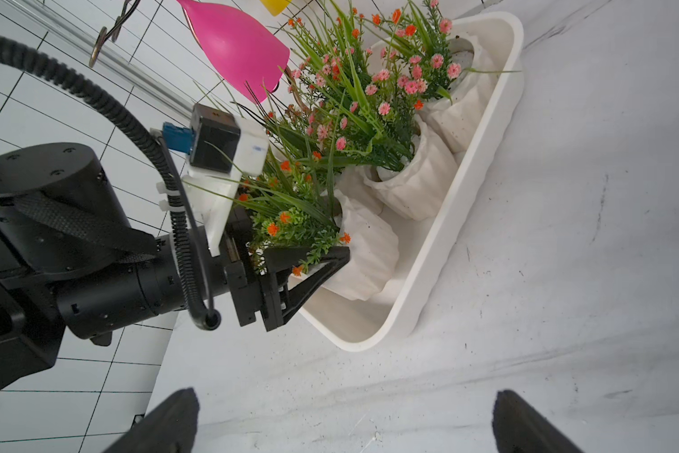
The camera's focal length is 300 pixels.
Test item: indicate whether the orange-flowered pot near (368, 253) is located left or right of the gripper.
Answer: right
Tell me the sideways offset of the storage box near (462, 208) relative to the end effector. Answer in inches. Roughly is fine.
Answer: 4 inches right
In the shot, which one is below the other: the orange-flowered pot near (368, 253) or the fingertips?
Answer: the fingertips
